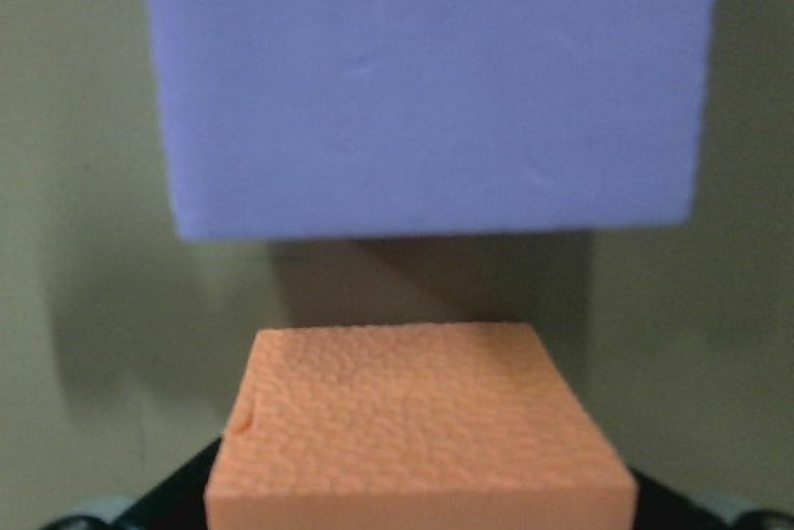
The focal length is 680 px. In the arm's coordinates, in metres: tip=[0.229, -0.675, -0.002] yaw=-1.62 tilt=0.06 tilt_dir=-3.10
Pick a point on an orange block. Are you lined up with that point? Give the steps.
Orange block: pixel (407, 468)
Spot straight below the gripper: (392, 428)
Offset right in the image ≈ -0.001 m
Offset up in the image ≈ 0.027 m (measured in the arm's xy plane; from this camera angle, the point appears below the landing spot)
Image right, in the arm's axes = (cos(yaw), sin(yaw)) = (cos(-1.62), sin(-1.62)) = (-0.049, -0.999)
Image up, in the arm's axes = (-sin(yaw), cos(yaw)) = (0.999, -0.049)
Move = offset right × image right + offset up × image up = -0.001 × (-0.049, -0.999) + 0.027 × (0.999, -0.049) = (0.027, 0.000) m
Goal = tip + move = (0.229, -0.675) + (0.027, 0.000) = (0.256, -0.675) m
Distance to move = √(0.027² + 0.000²) = 0.027 m
Lined up (within 0.02 m)? 0.027 ≥ 0.02, so no
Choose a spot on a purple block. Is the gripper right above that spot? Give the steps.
Purple block: pixel (371, 78)
Spot straight below the gripper: (392, 428)
Offset right in the image ≈ -0.006 m
Offset up in the image ≈ 0.080 m
Image right, in the arm's axes = (cos(yaw), sin(yaw)) = (cos(-1.62), sin(-1.62)) = (-0.049, -0.999)
Image up, in the arm's axes = (-sin(yaw), cos(yaw)) = (0.999, -0.049)
Move = offset right × image right + offset up × image up = -0.006 × (-0.049, -0.999) + 0.080 × (0.999, -0.049) = (0.080, 0.002) m
Goal = tip + move = (0.229, -0.675) + (0.080, 0.002) = (0.309, -0.673) m
Distance to move = √(0.080² + 0.002²) = 0.080 m
Lined up (within 0.02 m)? 0.080 ≥ 0.02, so no
